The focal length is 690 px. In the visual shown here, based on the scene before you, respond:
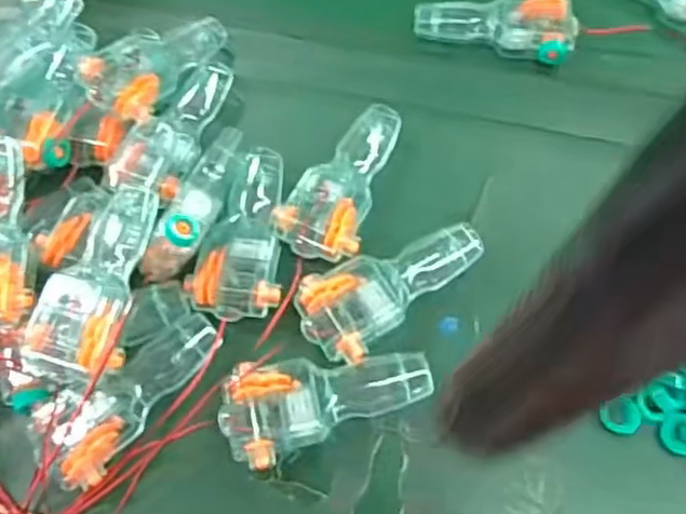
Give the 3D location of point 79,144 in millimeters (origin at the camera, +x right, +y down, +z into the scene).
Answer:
(-190, -81, 495)

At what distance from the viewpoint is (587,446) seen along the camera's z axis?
408 millimetres

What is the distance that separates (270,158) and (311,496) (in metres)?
0.233

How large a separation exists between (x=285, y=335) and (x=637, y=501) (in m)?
0.230

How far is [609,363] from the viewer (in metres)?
0.414

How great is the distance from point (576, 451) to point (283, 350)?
0.189 metres

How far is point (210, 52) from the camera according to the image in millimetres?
542

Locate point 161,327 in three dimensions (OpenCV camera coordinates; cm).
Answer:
(-11.7, 4.5, 44.2)

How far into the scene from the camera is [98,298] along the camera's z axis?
0.408 metres

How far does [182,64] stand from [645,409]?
39.7cm

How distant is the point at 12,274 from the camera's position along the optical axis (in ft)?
1.370

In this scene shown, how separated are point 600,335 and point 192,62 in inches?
13.70

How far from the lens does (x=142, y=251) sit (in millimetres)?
430

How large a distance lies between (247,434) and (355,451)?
65mm

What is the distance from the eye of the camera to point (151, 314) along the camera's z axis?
17.38 inches

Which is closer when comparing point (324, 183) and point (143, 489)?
point (143, 489)

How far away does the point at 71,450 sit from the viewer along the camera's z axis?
39.5cm

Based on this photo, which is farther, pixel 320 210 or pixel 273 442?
pixel 320 210

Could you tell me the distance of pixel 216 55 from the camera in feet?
1.802

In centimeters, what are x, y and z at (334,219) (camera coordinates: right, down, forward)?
(-0.6, -2.5, 45.7)
